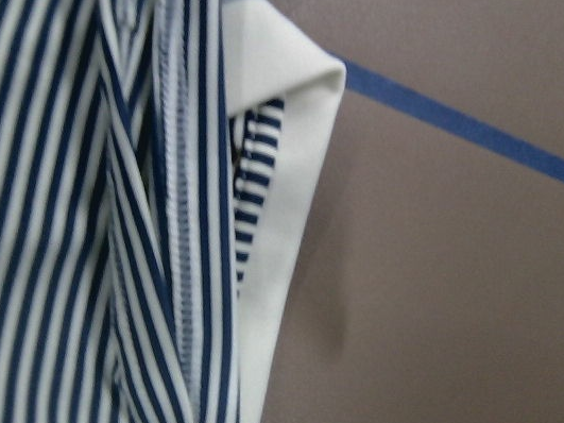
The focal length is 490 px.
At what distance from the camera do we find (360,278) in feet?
0.650

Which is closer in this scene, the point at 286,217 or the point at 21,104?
the point at 21,104

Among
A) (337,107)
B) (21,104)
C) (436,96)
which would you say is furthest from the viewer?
(436,96)

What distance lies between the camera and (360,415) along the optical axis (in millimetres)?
202

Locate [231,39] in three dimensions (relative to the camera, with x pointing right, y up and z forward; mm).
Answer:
(-16, 55, 158)

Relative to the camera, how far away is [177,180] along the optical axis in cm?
15.4

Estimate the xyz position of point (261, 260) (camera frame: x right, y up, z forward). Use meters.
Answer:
(-0.007, -0.018, 0.174)

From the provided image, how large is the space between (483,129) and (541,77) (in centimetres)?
4.1

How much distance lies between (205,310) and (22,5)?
0.352 ft

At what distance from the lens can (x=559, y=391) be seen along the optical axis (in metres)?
0.242

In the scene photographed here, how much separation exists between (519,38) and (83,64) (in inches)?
7.18

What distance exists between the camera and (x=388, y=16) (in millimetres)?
195

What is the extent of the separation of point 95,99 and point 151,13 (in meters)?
0.032

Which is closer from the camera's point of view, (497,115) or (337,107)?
(337,107)

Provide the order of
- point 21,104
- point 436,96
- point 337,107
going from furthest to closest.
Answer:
point 436,96 → point 337,107 → point 21,104

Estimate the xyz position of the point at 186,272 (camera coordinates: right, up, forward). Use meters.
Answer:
(-0.031, -0.020, 0.158)

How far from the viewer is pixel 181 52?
15.2cm

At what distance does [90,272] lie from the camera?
0.503 ft

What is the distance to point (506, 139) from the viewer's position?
0.220m

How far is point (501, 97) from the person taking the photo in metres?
0.217

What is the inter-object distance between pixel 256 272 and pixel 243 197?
0.091 feet

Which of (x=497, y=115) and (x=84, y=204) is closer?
(x=84, y=204)

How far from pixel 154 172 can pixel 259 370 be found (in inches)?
3.19
